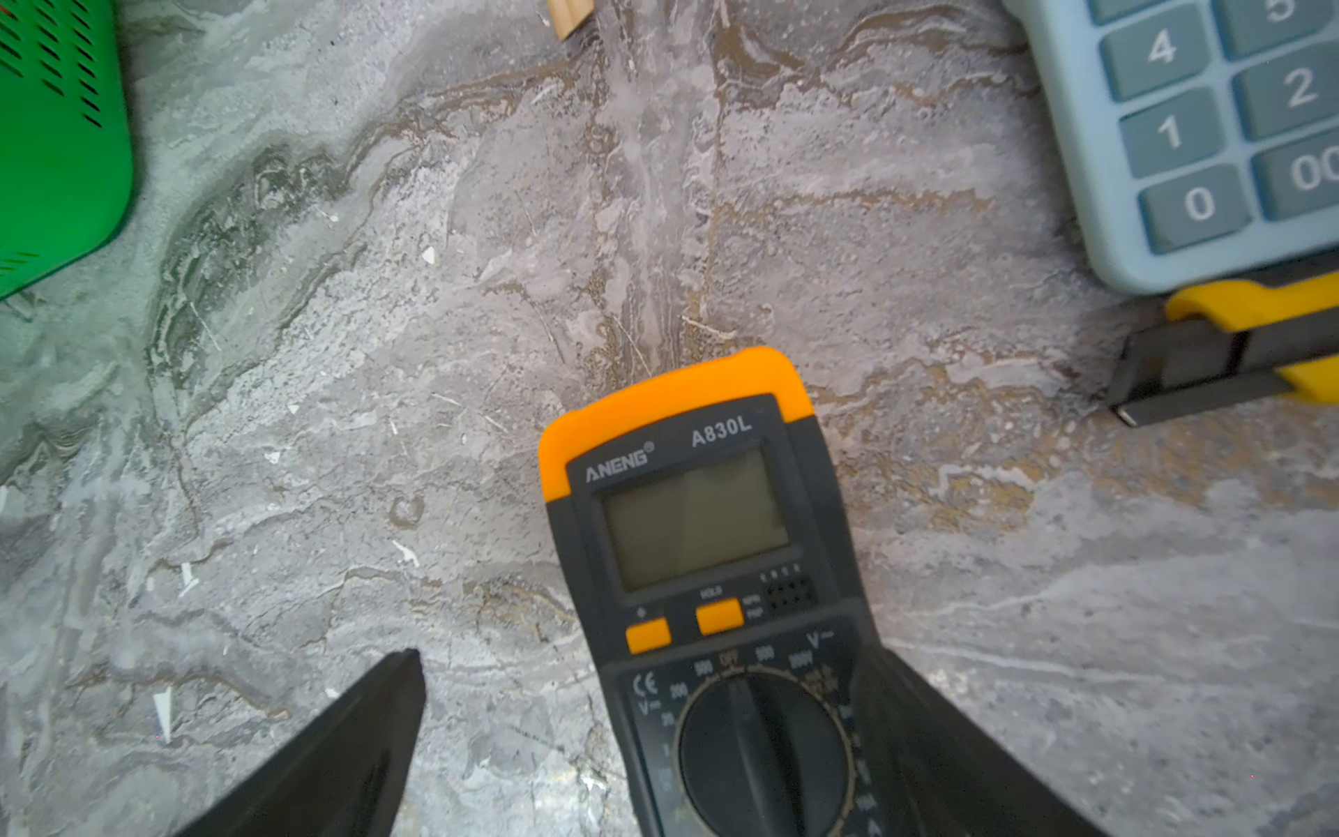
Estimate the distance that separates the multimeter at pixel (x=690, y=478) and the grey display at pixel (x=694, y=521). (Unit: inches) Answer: Approximately 0.4in
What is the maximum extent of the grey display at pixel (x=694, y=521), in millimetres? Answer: Approximately 41mm
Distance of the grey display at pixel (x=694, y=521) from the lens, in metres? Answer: Approximately 0.114m
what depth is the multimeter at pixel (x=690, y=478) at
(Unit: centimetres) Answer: Approximately 11.5cm
